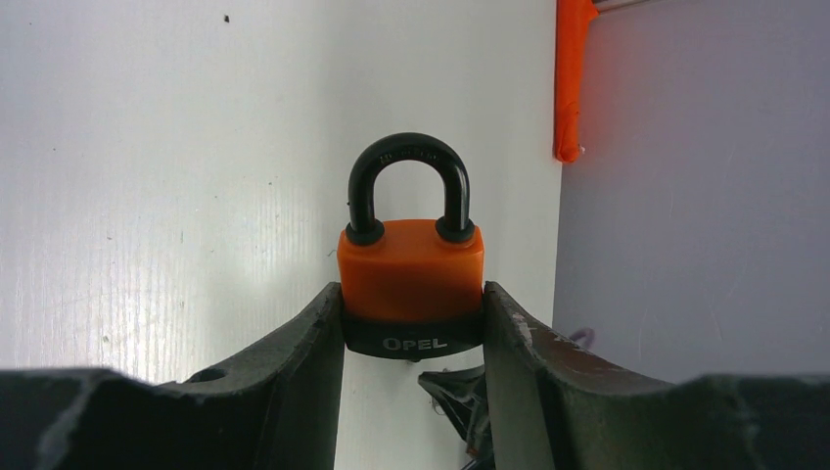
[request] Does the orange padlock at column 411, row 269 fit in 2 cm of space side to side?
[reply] no
